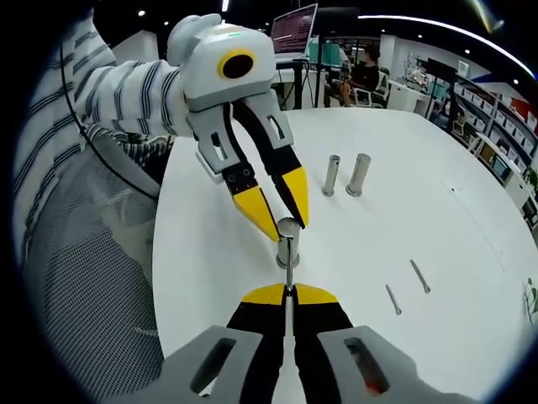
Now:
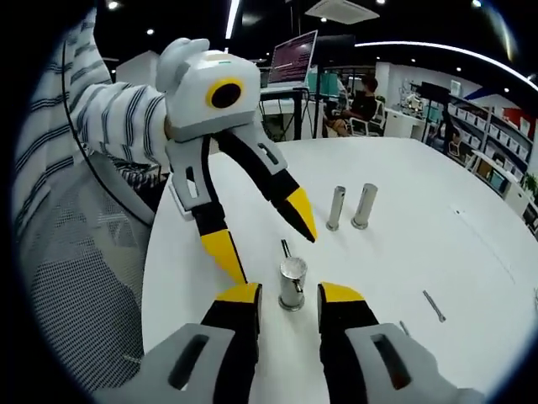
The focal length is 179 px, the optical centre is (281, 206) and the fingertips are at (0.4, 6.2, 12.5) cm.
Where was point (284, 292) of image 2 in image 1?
[280, 251]
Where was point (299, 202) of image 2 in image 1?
[295, 182]
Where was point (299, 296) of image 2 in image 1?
[294, 255]
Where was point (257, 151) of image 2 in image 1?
[265, 122]
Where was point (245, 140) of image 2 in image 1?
[256, 111]
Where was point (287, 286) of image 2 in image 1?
[282, 245]
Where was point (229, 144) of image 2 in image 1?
[242, 113]
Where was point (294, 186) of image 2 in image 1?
[295, 164]
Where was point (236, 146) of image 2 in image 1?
[247, 115]
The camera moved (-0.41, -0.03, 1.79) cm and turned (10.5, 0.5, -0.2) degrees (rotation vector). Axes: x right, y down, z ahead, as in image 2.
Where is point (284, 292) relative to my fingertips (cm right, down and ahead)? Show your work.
Match in image 1: (280, 251)
Lens distortion: small
Without the rotation = (280, 251) rotated by (-10.5, -0.5, 0.2) degrees = (278, 288)
Shift in x = 278 − 284 = -6 px, too small to triangulate
Estimated depth ≈ 13.3 cm
Right of the camera ≈ 0.3 cm
Down from the camera ≈ 7.0 cm
Offset = (right, down, depth) − fingertips = (0.3, 7.0, 13.3) − (0.4, 6.2, 12.5) = (-0.1, 0.8, 0.8) cm
Between the fingers? maybe
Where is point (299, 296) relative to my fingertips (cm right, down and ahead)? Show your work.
Match in image 1: (294, 255)
Lens distortion: small
Without the rotation = (294, 255) rotated by (-10.5, -0.5, 0.2) degrees = (293, 293)
Shift in x = 293 − 299 = -6 px, too small to triangulate
Estimated depth ≈ 13.7 cm
Right of the camera ≈ 1.6 cm
Down from the camera ≈ 7.7 cm
Offset = (right, down, depth) − fingertips = (1.6, 7.7, 13.7) − (0.4, 6.2, 12.5) = (1.2, 1.5, 1.2) cm
Between the fingers? maybe
